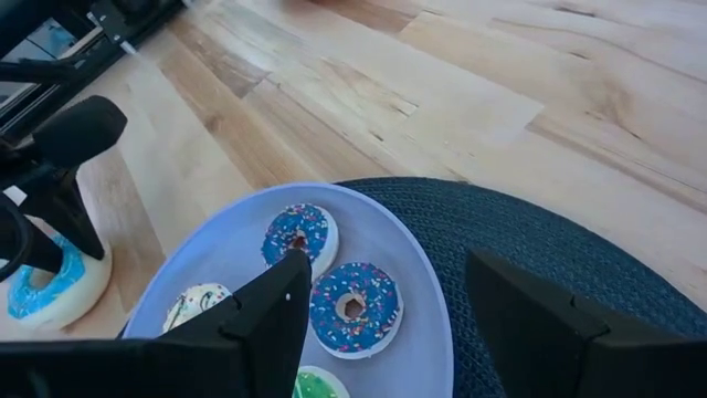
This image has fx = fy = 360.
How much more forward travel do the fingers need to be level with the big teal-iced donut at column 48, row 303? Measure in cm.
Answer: The approach depth from the fingertips to the big teal-iced donut at column 48, row 303 is about 12.0 centimeters.
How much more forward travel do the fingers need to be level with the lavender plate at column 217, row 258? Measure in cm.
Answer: The approach depth from the fingertips to the lavender plate at column 217, row 258 is about 11.5 centimeters.
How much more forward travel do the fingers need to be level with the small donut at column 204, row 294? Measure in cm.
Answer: The approach depth from the fingertips to the small donut at column 204, row 294 is about 8.5 centimeters.
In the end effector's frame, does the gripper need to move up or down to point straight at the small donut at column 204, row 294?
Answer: In the tool frame, the vertical direction toward the small donut at column 204, row 294 is down.
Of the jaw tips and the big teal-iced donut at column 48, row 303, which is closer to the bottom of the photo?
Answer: The big teal-iced donut at column 48, row 303 is closer to the bottom edge than the jaw tips.
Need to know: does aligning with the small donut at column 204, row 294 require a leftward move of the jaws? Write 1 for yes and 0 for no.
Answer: 1
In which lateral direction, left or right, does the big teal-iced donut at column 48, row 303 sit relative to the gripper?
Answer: Measured against the claw, the big teal-iced donut at column 48, row 303 lies left.
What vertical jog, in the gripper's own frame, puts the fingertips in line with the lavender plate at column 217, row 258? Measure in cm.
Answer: The gripper's vertical error to the lavender plate at column 217, row 258, expressed in its own frame, is 6.5 centimeters down.
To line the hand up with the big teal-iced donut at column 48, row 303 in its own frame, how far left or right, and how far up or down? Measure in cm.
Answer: The sideways and vertical offset from the gripper's axis to the big teal-iced donut at column 48, row 303 is 23.3 centimeters left and 10.5 centimeters down.
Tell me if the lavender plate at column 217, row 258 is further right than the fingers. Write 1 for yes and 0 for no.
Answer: 0
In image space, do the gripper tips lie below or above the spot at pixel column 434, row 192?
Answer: In the shot, the gripper tips are below the spot at pixel column 434, row 192.
